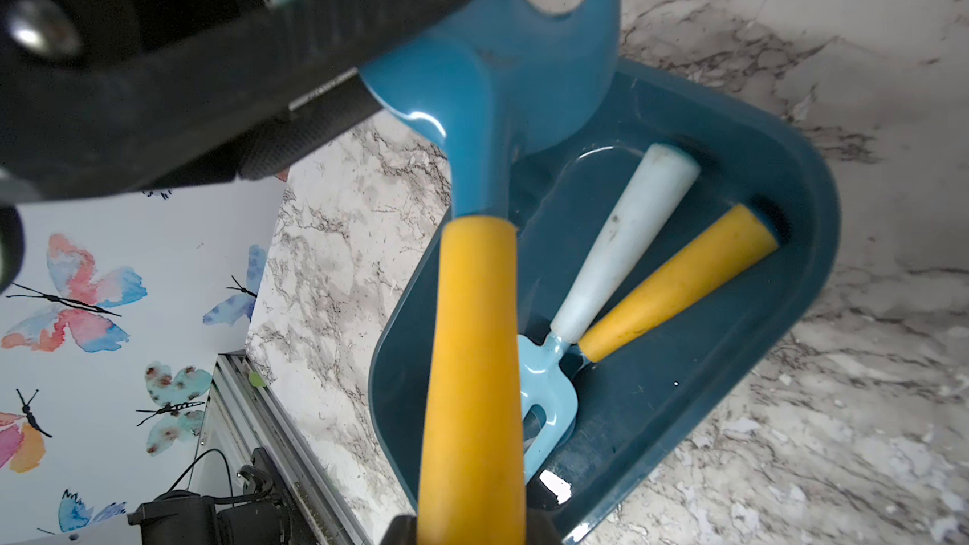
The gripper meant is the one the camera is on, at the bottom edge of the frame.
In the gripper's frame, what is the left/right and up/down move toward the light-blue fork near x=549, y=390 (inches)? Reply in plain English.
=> Go 1.9 inches right and 1.9 inches down.
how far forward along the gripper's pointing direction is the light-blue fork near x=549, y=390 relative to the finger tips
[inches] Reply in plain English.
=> Around 5.0 inches to go.
